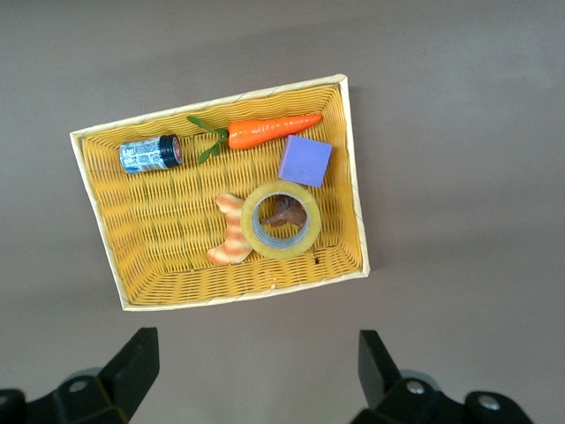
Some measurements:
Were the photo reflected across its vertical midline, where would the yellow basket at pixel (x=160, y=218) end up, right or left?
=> Right
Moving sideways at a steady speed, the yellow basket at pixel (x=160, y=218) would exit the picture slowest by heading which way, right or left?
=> Right
